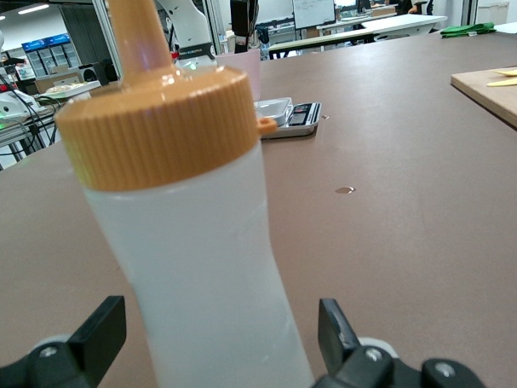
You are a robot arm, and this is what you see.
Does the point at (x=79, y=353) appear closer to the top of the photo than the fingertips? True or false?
false
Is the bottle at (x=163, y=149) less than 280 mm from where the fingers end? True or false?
true
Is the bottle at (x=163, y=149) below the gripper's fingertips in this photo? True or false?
false
